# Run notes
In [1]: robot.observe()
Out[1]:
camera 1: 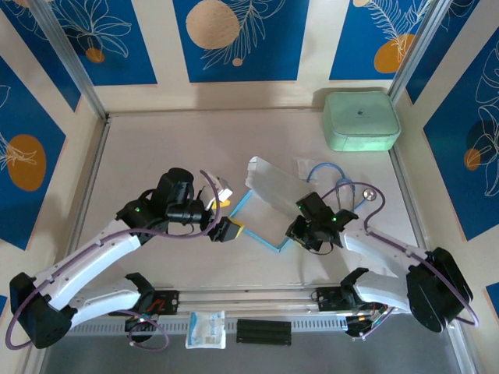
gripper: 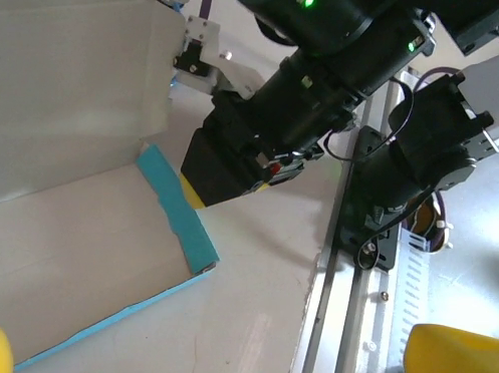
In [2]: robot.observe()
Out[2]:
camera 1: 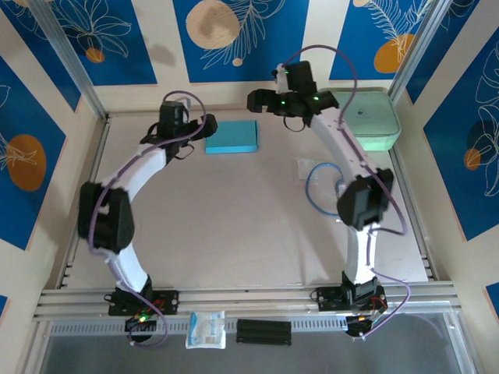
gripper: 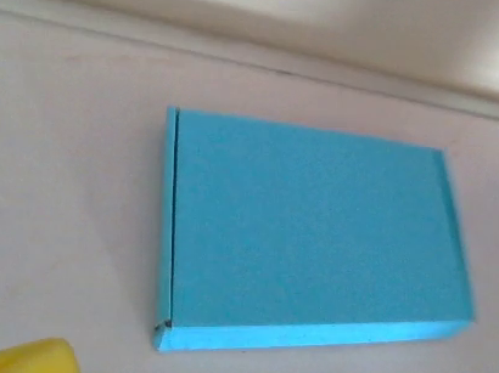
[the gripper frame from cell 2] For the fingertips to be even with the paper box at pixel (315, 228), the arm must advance 18.2 cm.
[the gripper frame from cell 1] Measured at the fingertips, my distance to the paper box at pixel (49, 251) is 25.4 cm.
